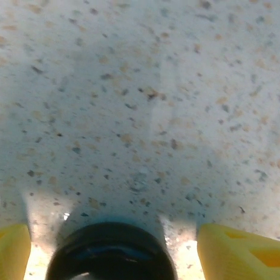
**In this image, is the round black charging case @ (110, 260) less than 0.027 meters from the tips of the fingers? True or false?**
true

